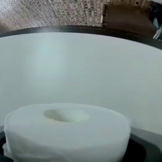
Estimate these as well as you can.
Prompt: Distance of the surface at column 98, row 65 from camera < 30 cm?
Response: yes

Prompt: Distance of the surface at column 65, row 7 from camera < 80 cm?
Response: no

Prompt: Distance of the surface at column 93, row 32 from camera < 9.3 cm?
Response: no

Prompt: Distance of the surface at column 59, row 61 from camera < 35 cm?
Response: yes

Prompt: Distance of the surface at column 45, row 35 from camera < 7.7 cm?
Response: no

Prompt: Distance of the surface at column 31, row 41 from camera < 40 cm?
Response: yes

